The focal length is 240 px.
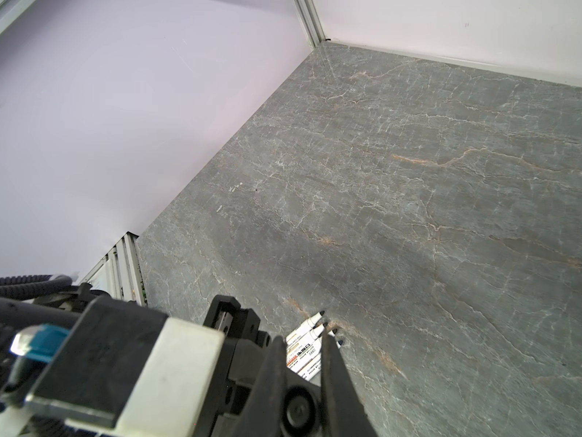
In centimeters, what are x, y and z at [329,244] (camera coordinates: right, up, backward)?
(6.0, -3.7, -37.3)

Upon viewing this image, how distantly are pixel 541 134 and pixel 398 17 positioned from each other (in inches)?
12.94

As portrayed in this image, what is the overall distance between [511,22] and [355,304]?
0.431m

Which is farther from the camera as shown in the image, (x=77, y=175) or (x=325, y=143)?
(x=77, y=175)

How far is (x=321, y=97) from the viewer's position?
539mm

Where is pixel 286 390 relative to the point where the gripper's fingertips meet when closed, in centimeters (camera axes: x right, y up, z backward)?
(-0.5, -0.2, 1.9)

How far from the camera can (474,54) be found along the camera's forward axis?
0.386m

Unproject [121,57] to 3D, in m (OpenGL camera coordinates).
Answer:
(-0.331, 0.295, -0.486)

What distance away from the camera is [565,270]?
0.233 metres

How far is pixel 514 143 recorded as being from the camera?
0.304 meters

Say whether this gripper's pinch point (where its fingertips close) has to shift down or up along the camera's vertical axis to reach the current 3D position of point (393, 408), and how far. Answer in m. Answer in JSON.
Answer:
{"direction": "down", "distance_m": 0.138}

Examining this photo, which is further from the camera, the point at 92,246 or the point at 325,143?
the point at 92,246

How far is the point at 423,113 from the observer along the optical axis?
15.38 inches

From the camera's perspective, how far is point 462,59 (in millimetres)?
399

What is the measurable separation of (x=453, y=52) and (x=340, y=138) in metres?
0.236

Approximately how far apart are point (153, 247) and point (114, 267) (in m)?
0.133

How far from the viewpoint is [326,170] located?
0.439 metres

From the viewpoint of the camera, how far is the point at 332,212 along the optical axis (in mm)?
395

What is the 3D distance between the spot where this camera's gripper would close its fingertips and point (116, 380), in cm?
5.8

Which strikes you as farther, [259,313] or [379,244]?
[259,313]

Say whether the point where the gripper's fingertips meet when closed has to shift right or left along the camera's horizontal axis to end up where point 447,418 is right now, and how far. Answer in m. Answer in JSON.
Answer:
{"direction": "right", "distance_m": 0.147}

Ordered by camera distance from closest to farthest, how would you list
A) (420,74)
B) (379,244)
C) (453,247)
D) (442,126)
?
(453,247) → (379,244) → (442,126) → (420,74)

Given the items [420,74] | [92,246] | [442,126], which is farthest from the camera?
[92,246]

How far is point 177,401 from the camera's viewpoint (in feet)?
0.253

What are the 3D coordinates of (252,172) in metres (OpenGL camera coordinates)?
(-0.081, 0.094, -0.537)

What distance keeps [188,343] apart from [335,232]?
0.311 metres

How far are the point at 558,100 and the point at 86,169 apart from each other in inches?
32.62
